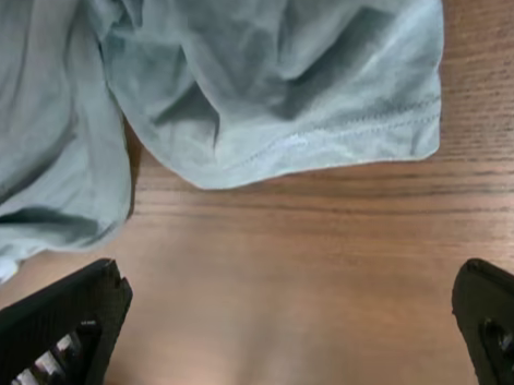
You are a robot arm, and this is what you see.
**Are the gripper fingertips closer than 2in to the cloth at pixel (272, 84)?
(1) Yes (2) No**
2

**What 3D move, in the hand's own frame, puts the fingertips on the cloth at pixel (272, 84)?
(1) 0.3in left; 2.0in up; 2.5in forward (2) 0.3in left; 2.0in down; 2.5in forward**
1

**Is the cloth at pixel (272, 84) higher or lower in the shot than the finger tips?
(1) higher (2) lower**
1

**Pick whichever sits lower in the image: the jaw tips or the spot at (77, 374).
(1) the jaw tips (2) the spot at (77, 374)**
2

